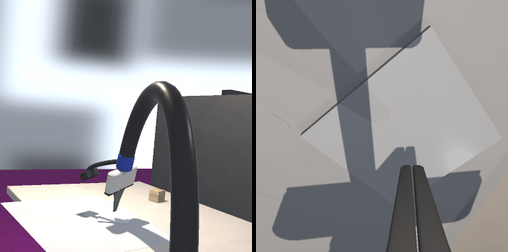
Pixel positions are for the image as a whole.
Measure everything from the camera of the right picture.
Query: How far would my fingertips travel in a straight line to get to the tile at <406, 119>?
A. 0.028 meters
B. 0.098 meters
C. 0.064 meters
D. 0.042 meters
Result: A. 0.028 meters
